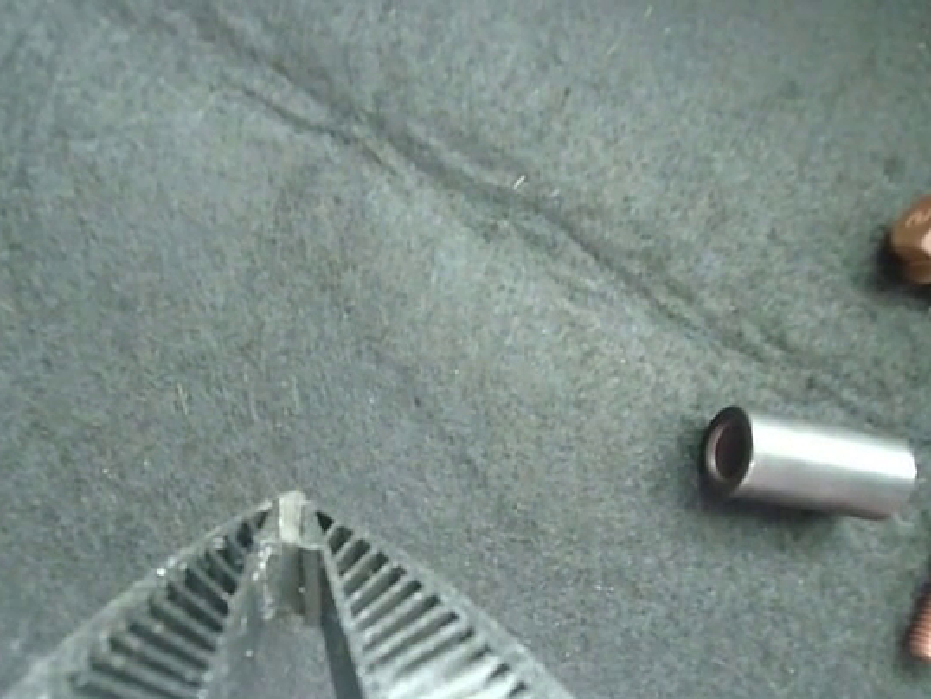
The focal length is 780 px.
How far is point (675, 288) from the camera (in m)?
0.16
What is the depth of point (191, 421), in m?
0.14
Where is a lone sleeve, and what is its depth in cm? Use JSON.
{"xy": [810, 464], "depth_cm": 14.4}
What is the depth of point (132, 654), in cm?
9.0
